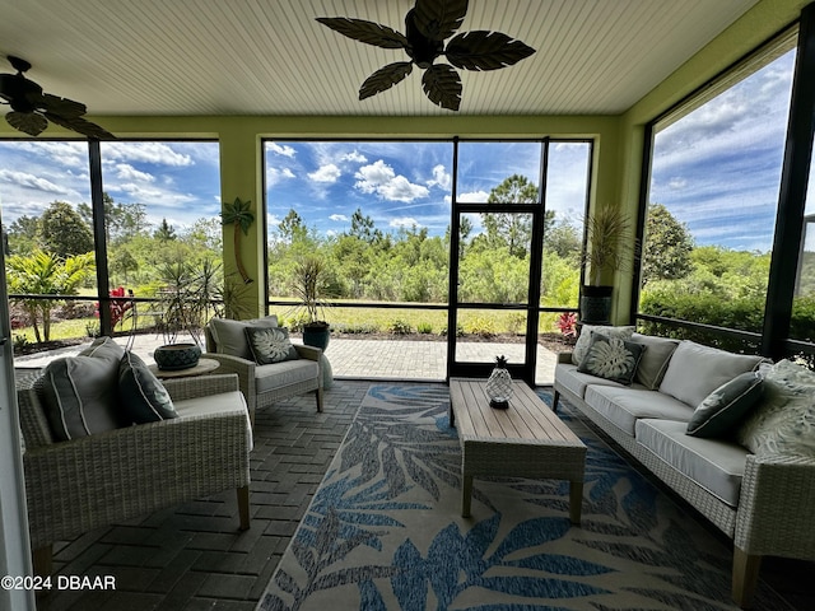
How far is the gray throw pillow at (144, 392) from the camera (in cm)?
173.1
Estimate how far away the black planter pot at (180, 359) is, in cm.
275.8
